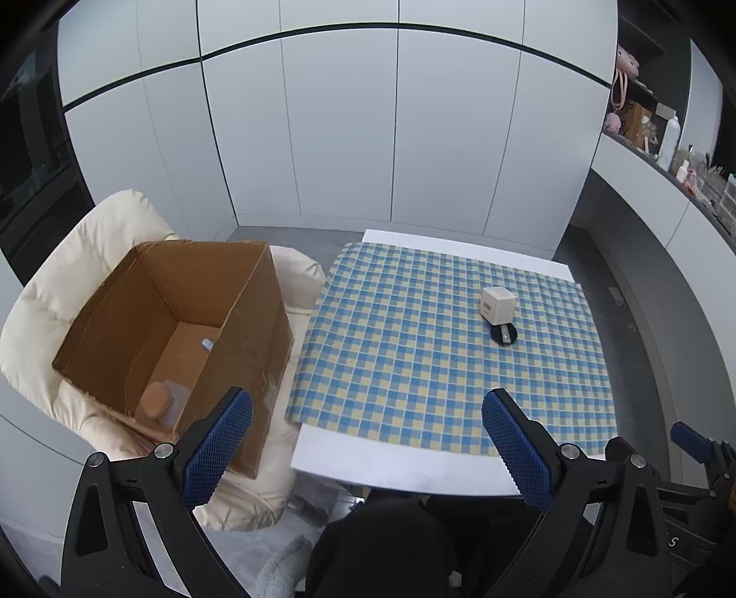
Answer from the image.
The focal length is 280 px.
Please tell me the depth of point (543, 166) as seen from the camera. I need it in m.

0.951 m.

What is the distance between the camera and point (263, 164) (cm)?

120.9 cm.

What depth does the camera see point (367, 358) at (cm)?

45.2 cm.

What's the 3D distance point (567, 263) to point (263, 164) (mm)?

1756 mm.

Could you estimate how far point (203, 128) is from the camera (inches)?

38.8 in.

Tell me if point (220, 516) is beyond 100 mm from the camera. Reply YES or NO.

YES.

